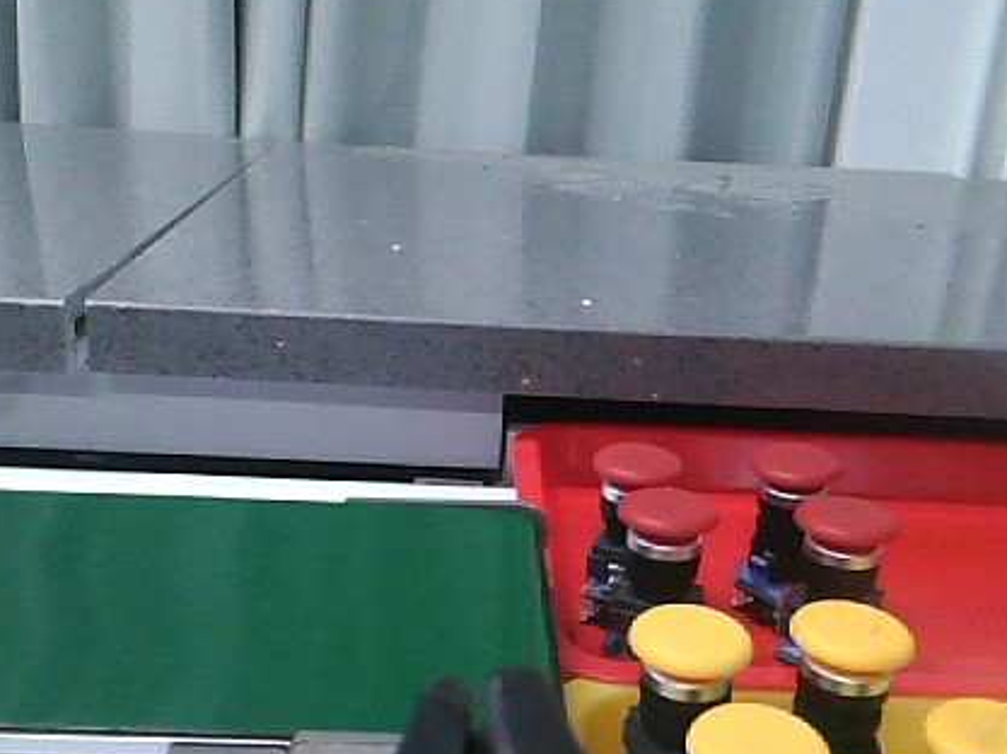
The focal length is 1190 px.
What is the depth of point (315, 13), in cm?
114.8
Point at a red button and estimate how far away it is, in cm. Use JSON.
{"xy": [662, 513], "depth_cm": 44.9}
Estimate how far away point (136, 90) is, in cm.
118.7
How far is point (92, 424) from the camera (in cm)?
64.8
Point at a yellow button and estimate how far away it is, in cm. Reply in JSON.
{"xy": [689, 641], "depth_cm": 36.7}
